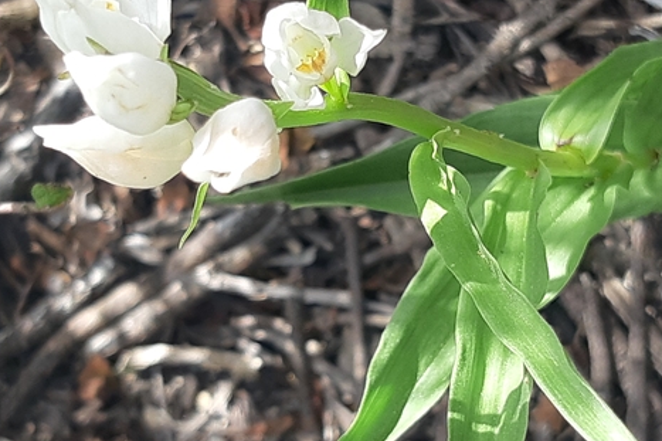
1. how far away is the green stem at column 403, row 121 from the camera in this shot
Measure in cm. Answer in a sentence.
The estimated depth of the green stem at column 403, row 121 from the camera is 17.3 cm.
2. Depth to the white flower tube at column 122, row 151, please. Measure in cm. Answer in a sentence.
The range from the camera to the white flower tube at column 122, row 151 is 15.5 cm.
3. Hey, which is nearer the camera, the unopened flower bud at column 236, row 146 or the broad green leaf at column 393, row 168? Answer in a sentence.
The unopened flower bud at column 236, row 146 and the broad green leaf at column 393, row 168 differ in depth, and the closer of them is the unopened flower bud.
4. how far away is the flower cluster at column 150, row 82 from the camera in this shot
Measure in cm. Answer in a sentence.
The depth of the flower cluster at column 150, row 82 is 15.2 cm.
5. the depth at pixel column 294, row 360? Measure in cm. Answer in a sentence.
Along the camera's viewing axis, pixel column 294, row 360 is 28.2 cm out.
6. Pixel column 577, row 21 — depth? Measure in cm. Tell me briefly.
Pixel column 577, row 21 sits 26.1 cm from the camera.
